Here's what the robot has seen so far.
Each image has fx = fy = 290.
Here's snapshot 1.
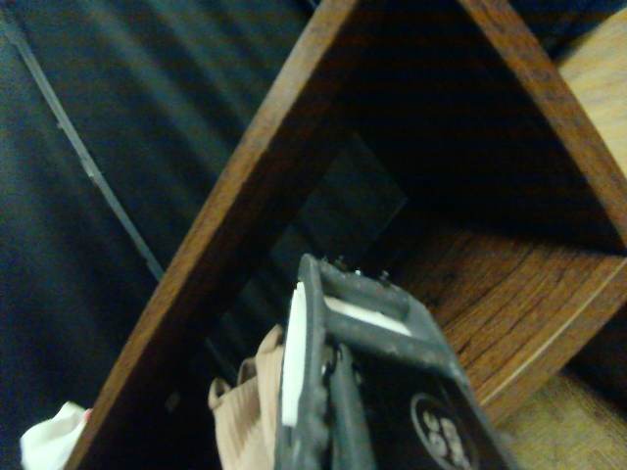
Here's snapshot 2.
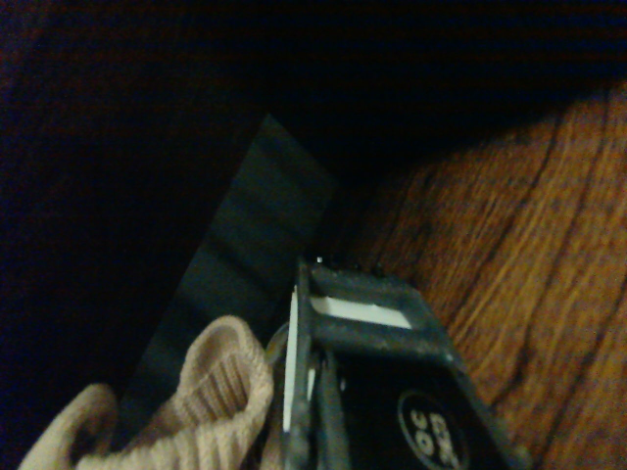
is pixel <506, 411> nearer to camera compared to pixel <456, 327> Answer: Yep
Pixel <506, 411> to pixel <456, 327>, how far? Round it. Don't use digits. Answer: One inch
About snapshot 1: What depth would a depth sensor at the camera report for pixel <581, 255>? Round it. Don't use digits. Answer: Six inches
